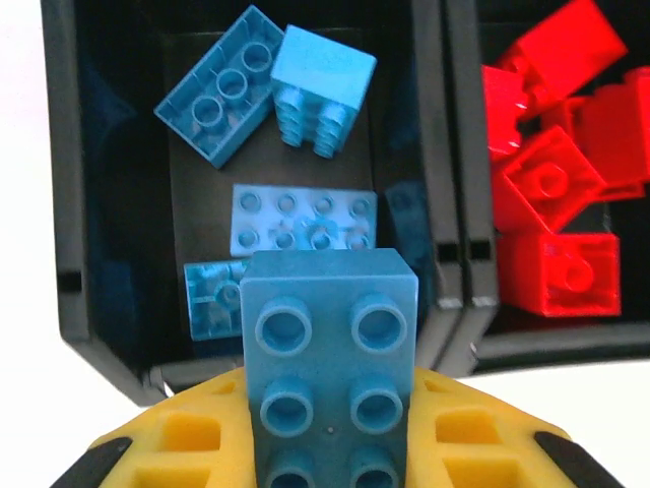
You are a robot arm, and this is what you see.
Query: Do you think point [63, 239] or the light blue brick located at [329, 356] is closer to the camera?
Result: light blue brick located at [329, 356]
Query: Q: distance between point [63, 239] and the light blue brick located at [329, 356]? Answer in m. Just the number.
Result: 0.092
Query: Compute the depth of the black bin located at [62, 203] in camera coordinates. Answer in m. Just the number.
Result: 0.115
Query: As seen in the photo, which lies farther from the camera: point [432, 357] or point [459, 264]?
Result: point [432, 357]
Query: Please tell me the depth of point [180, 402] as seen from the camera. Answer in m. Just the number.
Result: 0.075
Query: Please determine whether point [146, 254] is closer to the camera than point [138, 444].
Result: no
